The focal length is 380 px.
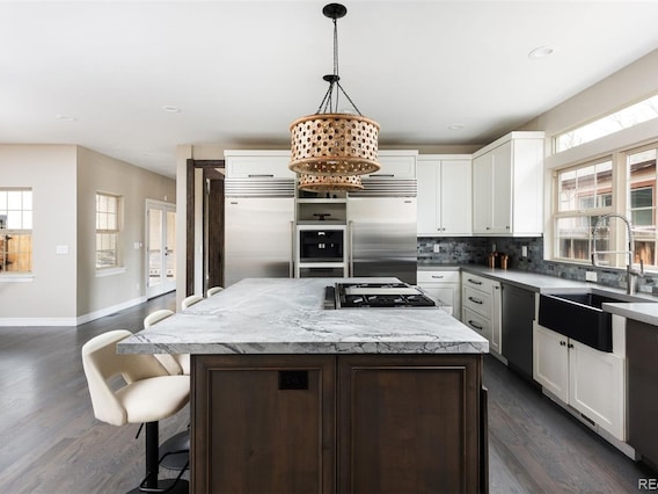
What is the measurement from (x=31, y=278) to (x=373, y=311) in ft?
18.9

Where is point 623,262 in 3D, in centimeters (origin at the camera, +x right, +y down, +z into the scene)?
(235, 12, 294)

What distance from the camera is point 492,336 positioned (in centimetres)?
385

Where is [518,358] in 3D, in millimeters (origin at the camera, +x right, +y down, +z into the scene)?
(1708, 1007, 3354)

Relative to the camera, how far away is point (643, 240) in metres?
2.74

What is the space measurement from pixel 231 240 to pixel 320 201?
1206 mm

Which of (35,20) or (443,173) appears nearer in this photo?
(35,20)

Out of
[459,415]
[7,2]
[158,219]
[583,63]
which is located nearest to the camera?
[459,415]

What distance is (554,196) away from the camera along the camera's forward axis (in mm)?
3796

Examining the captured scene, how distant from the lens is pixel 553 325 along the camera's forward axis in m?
2.69

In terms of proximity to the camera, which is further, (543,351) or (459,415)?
(543,351)

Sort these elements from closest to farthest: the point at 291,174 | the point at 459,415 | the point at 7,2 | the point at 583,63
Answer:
the point at 459,415
the point at 7,2
the point at 583,63
the point at 291,174

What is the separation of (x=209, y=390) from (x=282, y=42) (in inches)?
87.0

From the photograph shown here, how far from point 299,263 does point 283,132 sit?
1.63 meters

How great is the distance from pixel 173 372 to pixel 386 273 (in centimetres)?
301

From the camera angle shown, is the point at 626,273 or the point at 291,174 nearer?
the point at 626,273

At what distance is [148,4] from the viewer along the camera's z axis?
85.4 inches

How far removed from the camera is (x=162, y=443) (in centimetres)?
245

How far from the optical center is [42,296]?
219 inches

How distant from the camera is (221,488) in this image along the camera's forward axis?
1456 millimetres

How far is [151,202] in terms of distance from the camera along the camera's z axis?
768 cm

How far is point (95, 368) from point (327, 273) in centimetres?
326

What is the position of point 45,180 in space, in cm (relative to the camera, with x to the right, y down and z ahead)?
(-398, -94, 549)
